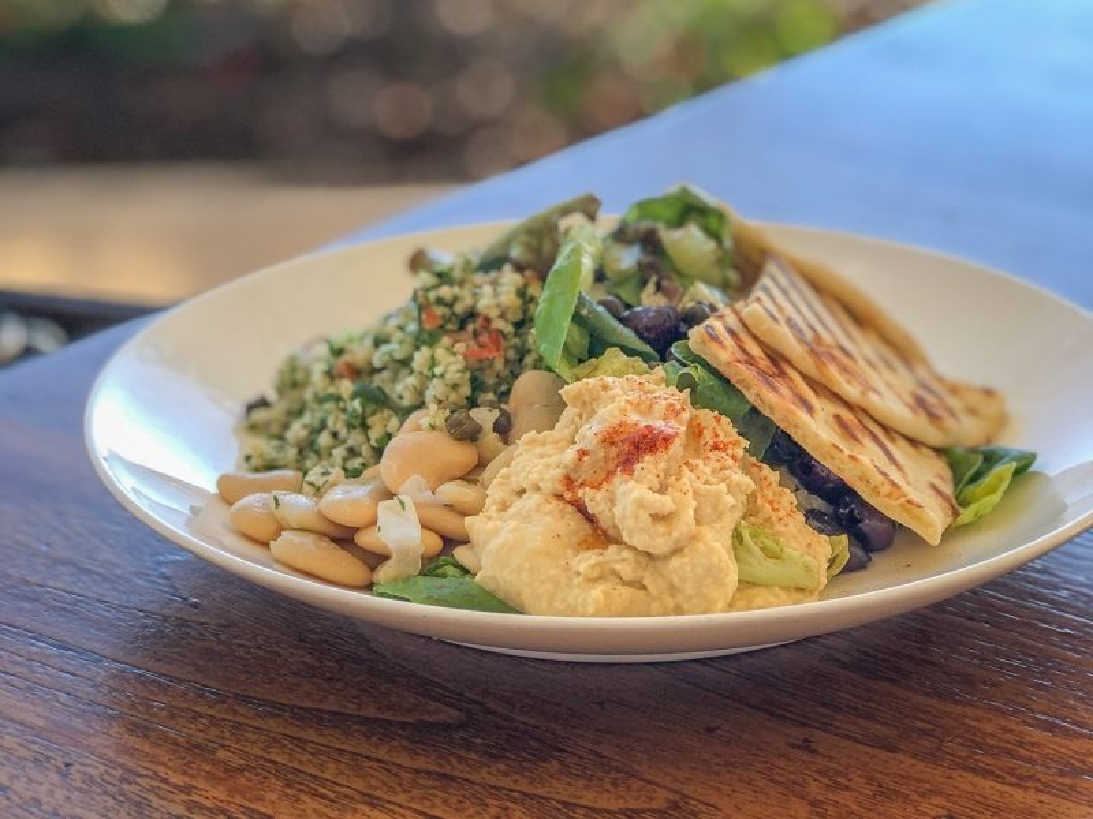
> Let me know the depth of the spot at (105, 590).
50 cm
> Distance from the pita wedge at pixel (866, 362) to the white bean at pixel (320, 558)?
18 cm
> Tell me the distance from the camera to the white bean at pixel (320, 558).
46 cm
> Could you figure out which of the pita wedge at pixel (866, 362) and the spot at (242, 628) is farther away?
The pita wedge at pixel (866, 362)
